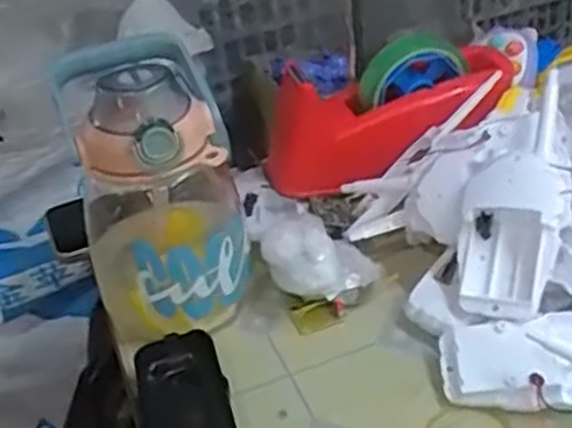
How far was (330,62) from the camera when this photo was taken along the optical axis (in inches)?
41.48

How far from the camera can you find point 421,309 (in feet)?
1.65

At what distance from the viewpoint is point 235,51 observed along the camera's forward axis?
1.06 m

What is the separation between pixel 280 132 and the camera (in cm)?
60.5

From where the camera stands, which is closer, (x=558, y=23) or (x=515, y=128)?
(x=515, y=128)

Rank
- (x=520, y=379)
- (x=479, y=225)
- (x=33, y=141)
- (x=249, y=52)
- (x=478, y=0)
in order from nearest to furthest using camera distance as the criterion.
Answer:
(x=520, y=379) < (x=479, y=225) < (x=33, y=141) < (x=249, y=52) < (x=478, y=0)

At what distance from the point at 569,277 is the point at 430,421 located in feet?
0.43

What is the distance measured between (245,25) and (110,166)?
630mm

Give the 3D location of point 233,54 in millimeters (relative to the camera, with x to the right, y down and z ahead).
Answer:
(-73, -223, 1063)

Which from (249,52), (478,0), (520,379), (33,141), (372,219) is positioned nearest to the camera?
(520,379)

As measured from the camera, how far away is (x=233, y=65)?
107.8 cm

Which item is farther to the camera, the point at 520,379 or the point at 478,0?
the point at 478,0

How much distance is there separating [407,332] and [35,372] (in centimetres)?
43.2

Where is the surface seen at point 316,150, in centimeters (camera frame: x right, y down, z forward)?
(2.4, -5.0, 60.7)

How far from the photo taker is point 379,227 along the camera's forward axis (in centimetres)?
56.0

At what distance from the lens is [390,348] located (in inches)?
20.13

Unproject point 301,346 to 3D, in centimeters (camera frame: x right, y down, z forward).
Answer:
(1.0, 9.1, 52.4)

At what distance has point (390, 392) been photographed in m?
0.47

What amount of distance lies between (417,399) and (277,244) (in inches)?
5.46

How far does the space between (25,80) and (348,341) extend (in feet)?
1.20

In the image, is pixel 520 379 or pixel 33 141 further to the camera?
pixel 33 141

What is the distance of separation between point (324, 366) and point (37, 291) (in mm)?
334

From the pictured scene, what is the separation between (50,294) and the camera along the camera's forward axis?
2.371 feet
